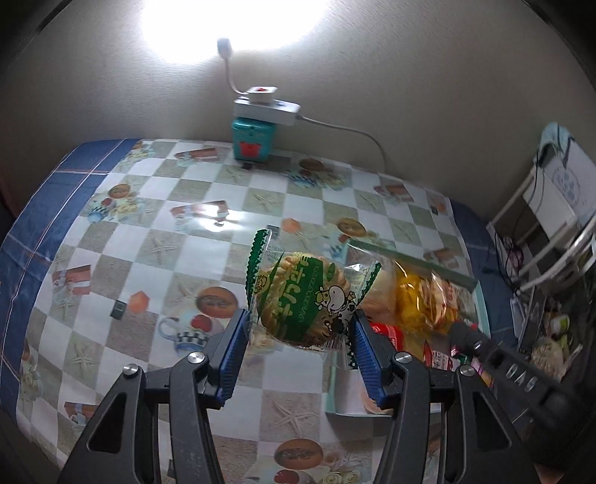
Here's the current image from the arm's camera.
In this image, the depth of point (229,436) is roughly 17.4 cm.
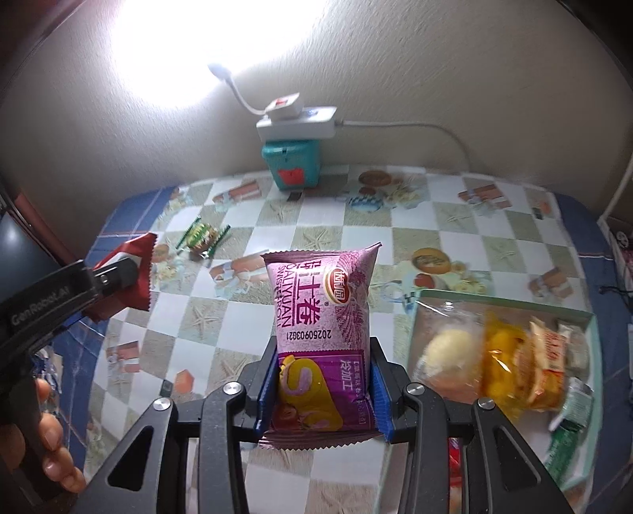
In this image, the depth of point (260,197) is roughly 38.8 cm.
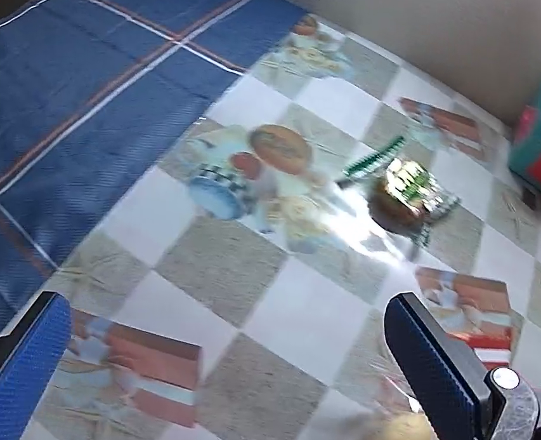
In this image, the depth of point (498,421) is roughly 6.1 cm.
